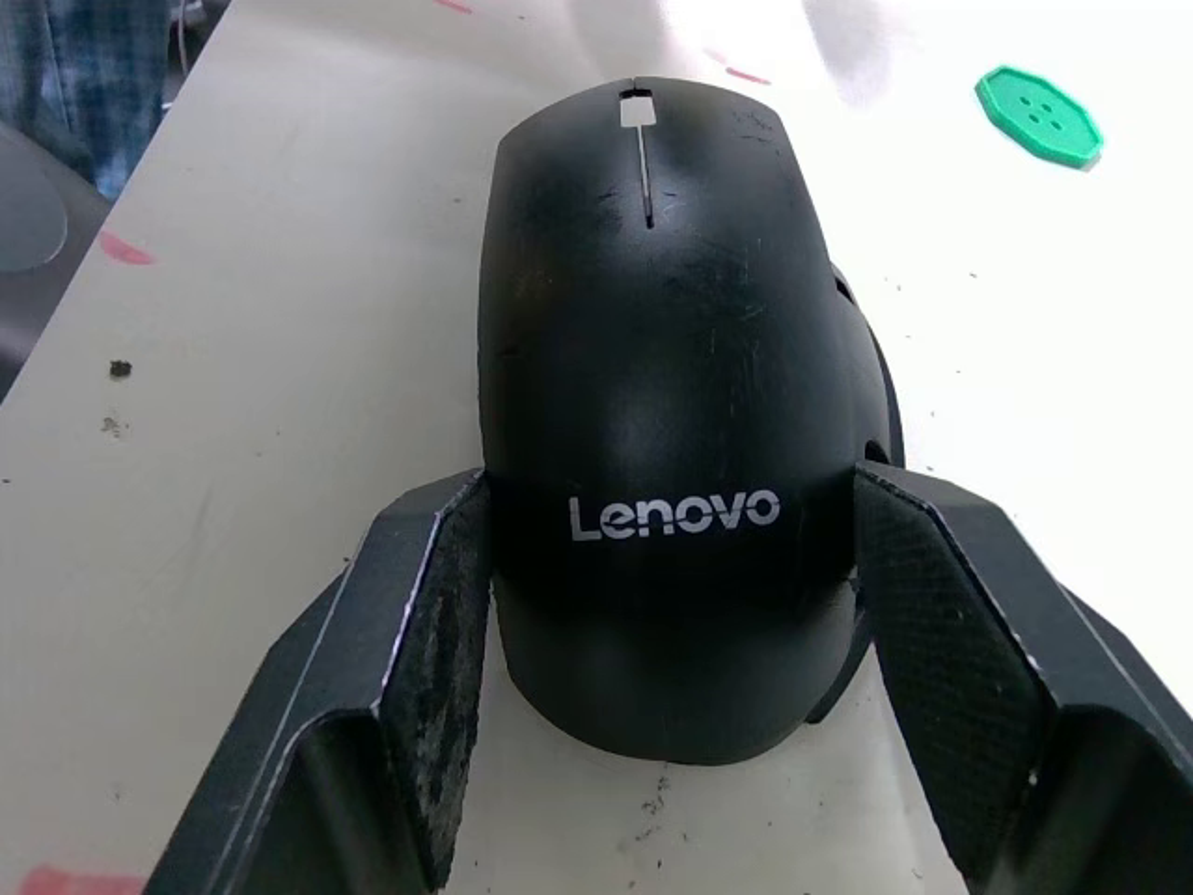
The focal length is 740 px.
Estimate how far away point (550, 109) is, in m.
0.125
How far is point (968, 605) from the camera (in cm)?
6.4
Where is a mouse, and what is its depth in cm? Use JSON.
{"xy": [685, 377], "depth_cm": 9.0}
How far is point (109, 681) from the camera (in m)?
0.097
